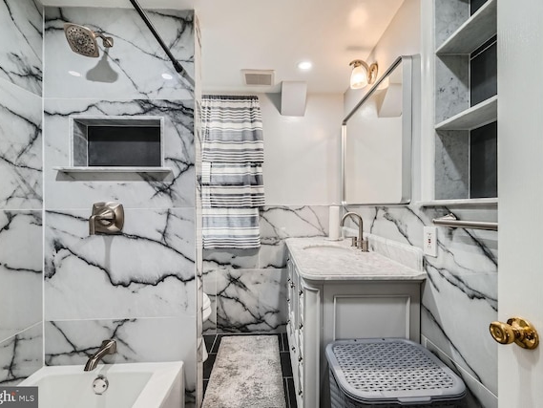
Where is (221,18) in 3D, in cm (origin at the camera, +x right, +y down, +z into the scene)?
(-28, -106, 154)

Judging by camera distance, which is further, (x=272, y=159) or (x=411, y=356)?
(x=272, y=159)

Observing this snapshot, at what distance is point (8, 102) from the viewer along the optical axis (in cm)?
116

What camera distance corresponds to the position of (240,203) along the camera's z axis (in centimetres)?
247

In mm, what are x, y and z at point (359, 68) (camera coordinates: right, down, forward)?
(625, -962, 1881)

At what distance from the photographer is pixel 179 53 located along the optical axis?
4.55 feet

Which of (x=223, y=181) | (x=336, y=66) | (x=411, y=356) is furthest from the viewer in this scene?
(x=223, y=181)

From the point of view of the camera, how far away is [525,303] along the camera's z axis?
1.85ft

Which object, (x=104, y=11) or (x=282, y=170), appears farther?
(x=282, y=170)

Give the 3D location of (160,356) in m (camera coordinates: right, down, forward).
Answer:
(-0.57, 0.78, 1.38)

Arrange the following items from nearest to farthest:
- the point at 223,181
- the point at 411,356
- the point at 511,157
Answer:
the point at 511,157, the point at 411,356, the point at 223,181

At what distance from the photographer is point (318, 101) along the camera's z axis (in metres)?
2.61

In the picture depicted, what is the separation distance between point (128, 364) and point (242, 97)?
87.0 inches

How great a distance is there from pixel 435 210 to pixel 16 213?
185 cm

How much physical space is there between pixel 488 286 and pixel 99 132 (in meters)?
1.84

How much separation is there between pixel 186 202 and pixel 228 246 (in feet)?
3.81

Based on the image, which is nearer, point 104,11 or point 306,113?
point 104,11

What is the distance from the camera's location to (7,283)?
1.16m

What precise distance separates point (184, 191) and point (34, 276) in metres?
0.81

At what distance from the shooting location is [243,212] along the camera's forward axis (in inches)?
97.2

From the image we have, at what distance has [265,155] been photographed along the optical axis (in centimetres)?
259

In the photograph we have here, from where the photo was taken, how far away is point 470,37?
93 centimetres

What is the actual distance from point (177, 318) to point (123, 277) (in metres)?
0.34
